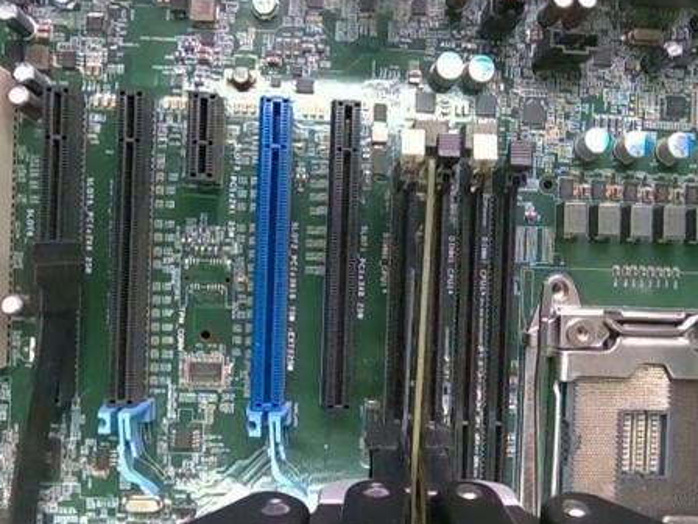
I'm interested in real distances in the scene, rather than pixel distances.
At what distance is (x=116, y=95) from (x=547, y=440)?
163 millimetres

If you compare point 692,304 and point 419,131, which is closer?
point 419,131

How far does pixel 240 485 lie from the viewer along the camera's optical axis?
18.6 cm

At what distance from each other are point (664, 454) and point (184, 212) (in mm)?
166

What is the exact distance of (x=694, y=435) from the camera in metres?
0.19

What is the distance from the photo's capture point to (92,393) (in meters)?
0.18

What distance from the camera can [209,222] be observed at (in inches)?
7.31

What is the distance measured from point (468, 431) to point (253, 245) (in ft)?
0.28

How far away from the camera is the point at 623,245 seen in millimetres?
189

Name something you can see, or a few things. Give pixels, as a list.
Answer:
- ram (423,320)

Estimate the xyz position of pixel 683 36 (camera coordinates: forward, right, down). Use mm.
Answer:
(190, 107, -72)

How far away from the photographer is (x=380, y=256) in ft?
0.61

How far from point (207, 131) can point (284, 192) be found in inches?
1.08

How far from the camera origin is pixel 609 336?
0.609ft

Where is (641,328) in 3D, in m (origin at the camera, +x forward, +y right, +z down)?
(0.185, 0.090, 0.020)

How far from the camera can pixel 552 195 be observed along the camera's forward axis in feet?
0.62
